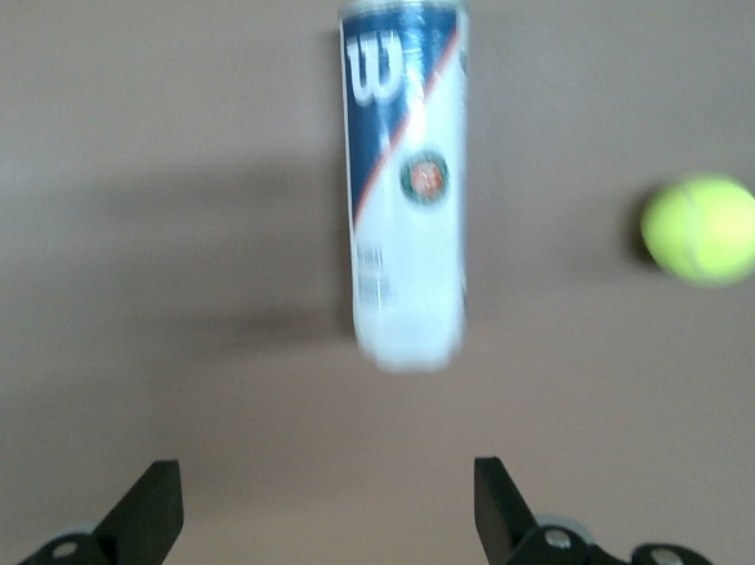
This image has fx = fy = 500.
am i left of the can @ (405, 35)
Yes.
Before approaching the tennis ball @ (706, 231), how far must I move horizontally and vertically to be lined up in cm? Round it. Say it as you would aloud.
Twenty-two centimetres right, then eight centimetres up.
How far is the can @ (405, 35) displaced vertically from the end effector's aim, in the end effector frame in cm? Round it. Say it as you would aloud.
Seventeen centimetres up.
